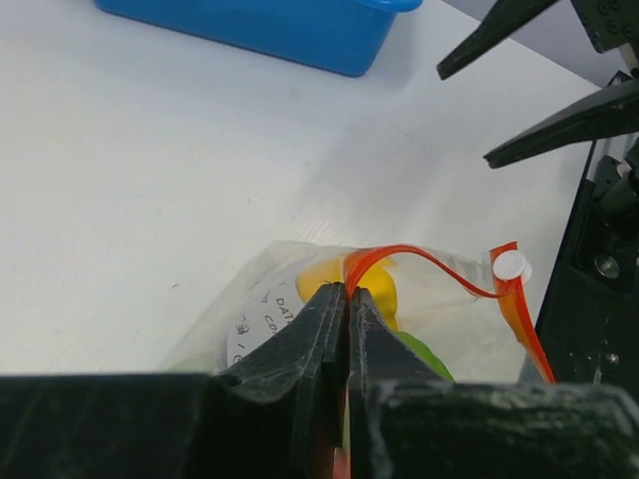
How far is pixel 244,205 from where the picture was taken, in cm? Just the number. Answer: 45.2
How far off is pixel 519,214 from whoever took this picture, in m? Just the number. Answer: 0.504
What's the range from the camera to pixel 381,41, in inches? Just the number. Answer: 20.4
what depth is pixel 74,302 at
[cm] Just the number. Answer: 38.2
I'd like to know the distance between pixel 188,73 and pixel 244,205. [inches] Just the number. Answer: 7.3
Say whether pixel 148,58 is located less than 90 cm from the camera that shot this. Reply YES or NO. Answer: YES.
